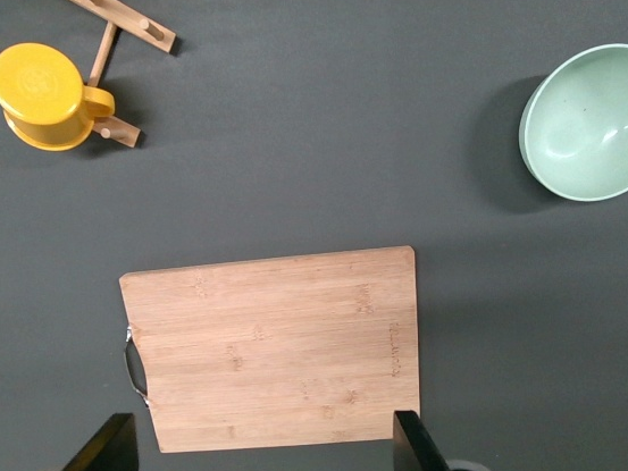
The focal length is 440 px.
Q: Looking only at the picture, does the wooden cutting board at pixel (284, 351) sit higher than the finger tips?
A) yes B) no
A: A)
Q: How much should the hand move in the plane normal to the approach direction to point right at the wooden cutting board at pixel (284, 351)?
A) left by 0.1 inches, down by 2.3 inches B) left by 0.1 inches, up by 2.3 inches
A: A)
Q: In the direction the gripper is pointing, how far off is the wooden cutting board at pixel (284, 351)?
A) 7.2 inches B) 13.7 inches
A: B)
